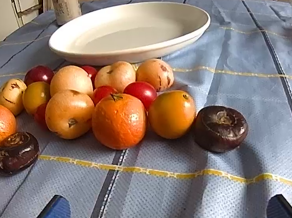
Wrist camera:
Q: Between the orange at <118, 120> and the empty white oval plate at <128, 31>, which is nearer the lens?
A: The orange is nearer the lens.
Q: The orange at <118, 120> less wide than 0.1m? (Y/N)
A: Y
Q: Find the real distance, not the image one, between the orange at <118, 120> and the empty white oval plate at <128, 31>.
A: Roughly 28.8cm.
